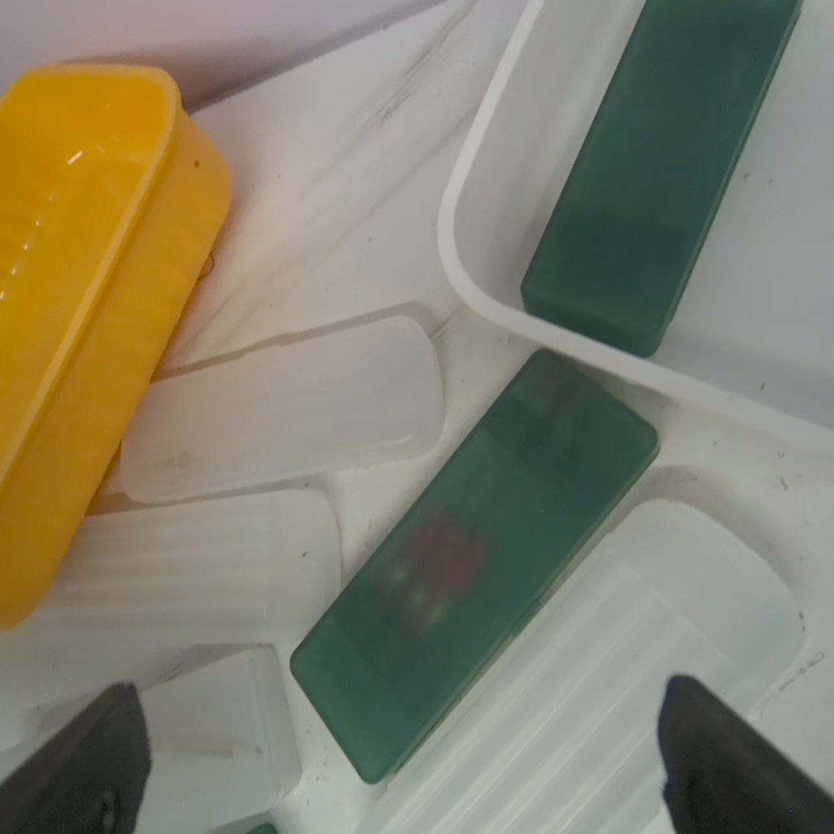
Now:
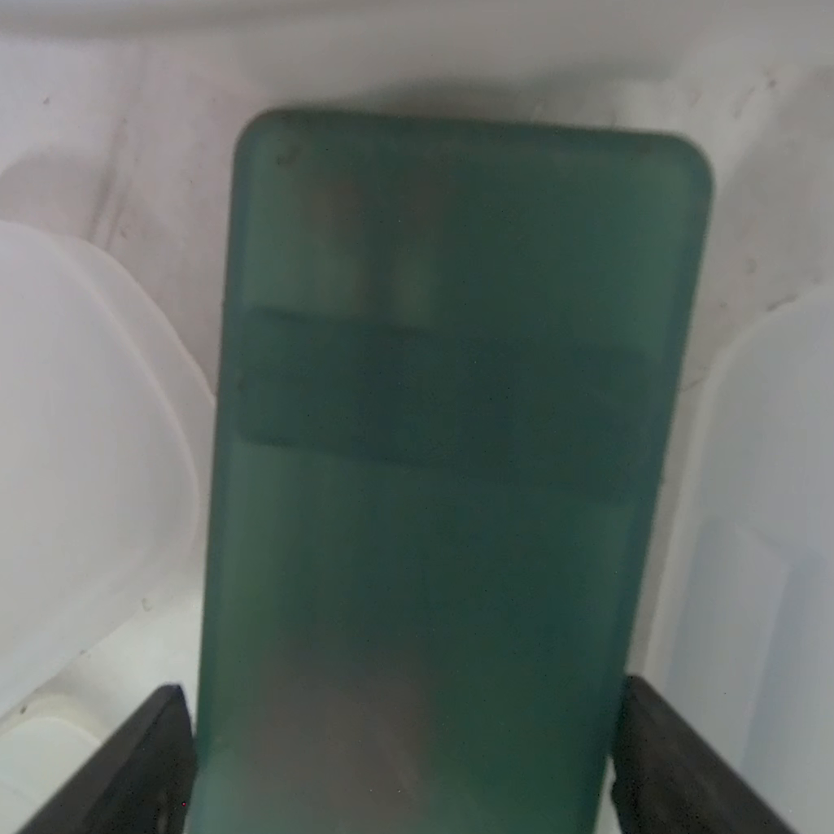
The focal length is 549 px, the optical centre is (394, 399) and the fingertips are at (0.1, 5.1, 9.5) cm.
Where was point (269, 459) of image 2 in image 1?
[487, 439]
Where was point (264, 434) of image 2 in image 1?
[490, 431]
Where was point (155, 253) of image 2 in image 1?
[447, 353]
